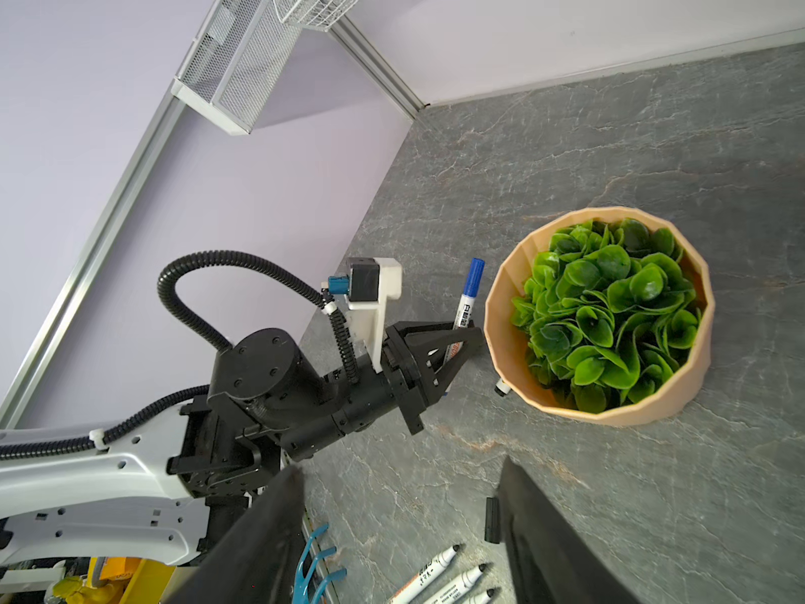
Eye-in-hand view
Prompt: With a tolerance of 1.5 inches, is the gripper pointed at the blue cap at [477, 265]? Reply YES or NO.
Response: NO

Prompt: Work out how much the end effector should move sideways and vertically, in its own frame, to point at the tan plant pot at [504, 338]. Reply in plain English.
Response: You'd move 3.4 inches to the right and 2.7 inches down.

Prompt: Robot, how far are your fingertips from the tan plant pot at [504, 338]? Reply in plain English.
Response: It's 7.9 inches.

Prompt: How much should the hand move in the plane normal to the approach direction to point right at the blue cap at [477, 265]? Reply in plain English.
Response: The in-plane displacement from the gripper axis to the blue cap at [477, 265] amounts to 3.0 inches to the right and 1.5 inches down.

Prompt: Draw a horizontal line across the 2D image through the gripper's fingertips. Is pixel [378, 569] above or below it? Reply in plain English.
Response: In the 2D image, pixel [378, 569] is below the gripper's fingertips.

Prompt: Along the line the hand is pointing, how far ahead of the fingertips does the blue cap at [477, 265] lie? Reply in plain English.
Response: 9.4 inches or so.

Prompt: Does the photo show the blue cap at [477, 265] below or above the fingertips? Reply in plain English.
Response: In the photo, the blue cap at [477, 265] is above the fingertips.

